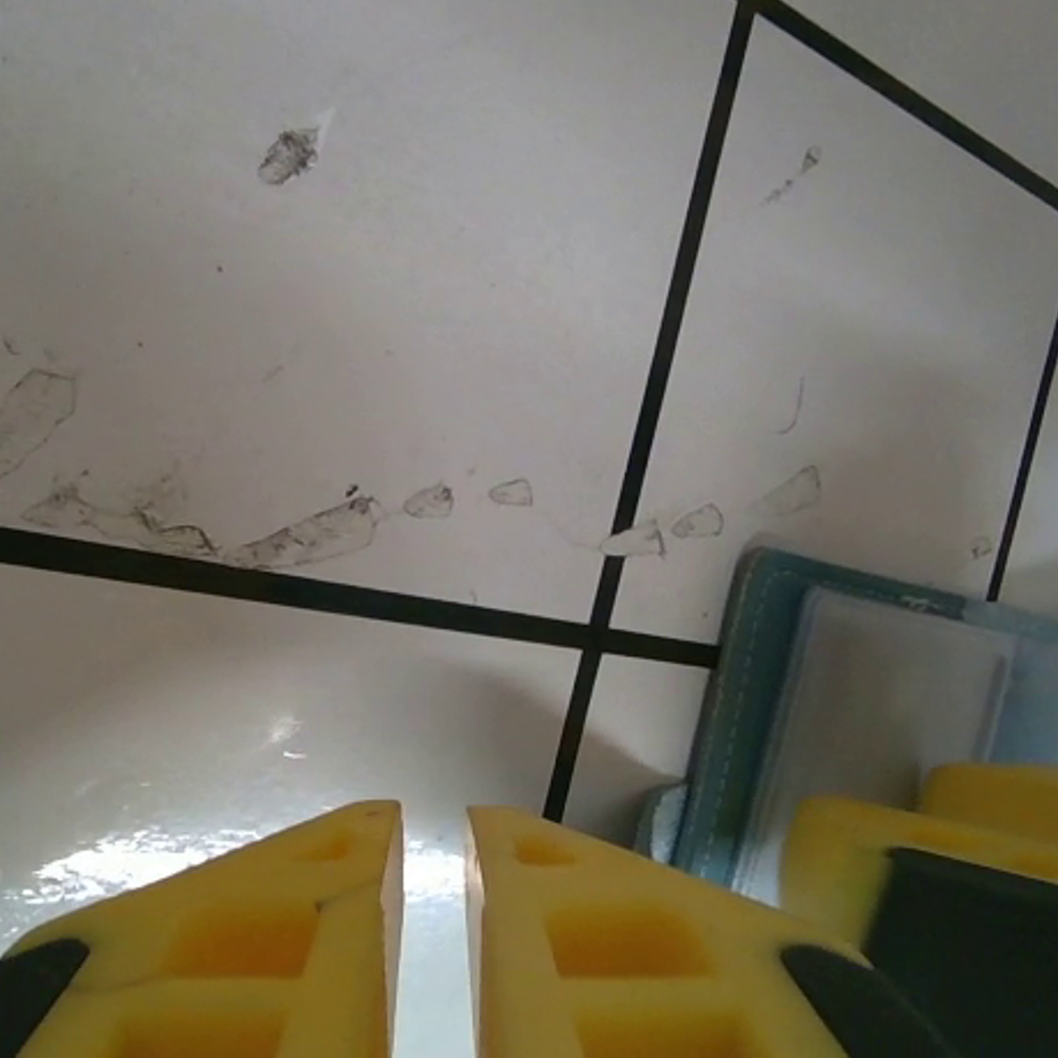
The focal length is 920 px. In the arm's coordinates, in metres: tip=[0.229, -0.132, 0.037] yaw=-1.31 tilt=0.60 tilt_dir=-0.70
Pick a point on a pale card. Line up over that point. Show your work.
Pale card: at (888, 718)
Where the gripper would land: (321, 747)
Gap right in the picture ≈ 0.107 m
Gap up in the picture ≈ -0.013 m (measured in the arm's xy plane; from this camera angle, the point appears above the landing spot)
Picture right, in the arm's axes = (cos(yaw), sin(yaw)) = (cos(-1.31), sin(-1.31)) = (0.258, -0.966)
Picture up, in the arm's axes = (-sin(yaw), cos(yaw)) = (0.966, 0.258)
Move = gap right · picture right + gap up · picture up = 0.107 · (0.258, -0.966) + (-0.013) · (0.966, 0.258) = (0.015, -0.107) m
New position = tip + move = (0.229, -0.132) + (0.015, -0.107) = (0.244, -0.239) m
Length of the move = √(0.015² + (-0.107)²) = 0.108 m
Already lined up (within 0.02 m)? 0.108 ≥ 0.02, so no
